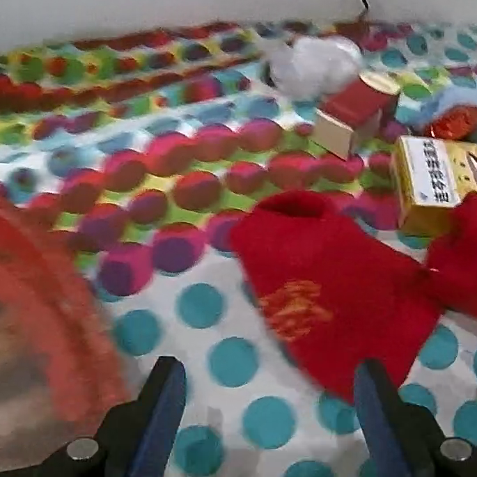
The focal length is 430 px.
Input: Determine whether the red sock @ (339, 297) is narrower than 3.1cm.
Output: Nope
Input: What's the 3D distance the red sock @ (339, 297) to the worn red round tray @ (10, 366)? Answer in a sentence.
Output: The vector from the red sock @ (339, 297) to the worn red round tray @ (10, 366) has a length of 16.8cm.
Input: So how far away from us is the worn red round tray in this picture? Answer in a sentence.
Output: The worn red round tray appears at a camera distance of 18.7cm.
